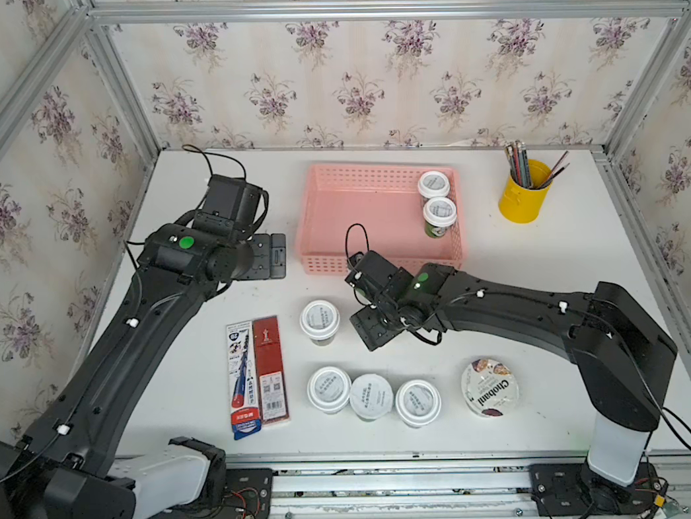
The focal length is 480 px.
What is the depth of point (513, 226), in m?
1.080
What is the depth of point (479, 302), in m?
0.567
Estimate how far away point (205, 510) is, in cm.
67.1
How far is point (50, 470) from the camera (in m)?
0.441
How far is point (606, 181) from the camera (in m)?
1.190
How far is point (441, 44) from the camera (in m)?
1.063
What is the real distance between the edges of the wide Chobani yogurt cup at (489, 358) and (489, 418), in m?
0.095
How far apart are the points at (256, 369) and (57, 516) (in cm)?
50.5
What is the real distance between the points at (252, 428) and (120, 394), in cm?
44.0
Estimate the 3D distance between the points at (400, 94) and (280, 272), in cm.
60.9
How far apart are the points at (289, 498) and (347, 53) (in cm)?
85.4
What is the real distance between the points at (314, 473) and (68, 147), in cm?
74.9
